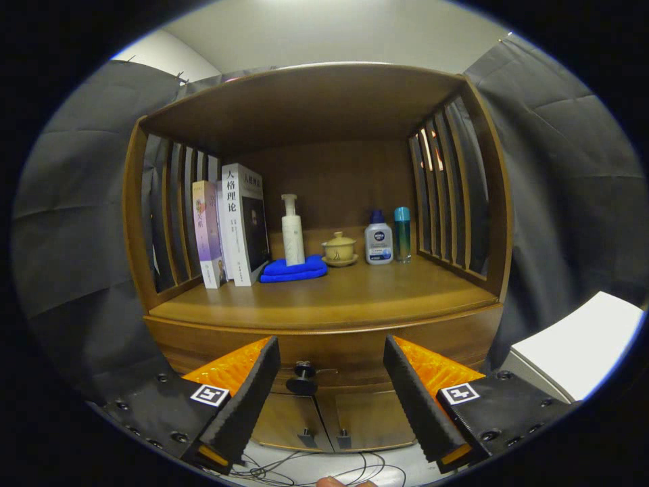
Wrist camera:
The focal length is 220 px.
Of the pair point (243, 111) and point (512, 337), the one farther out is point (512, 337).
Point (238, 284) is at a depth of 412 mm.
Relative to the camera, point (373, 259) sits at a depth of 501 mm.
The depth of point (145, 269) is 280 mm.
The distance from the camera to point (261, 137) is 481 mm.
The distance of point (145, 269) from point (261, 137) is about 429 mm.
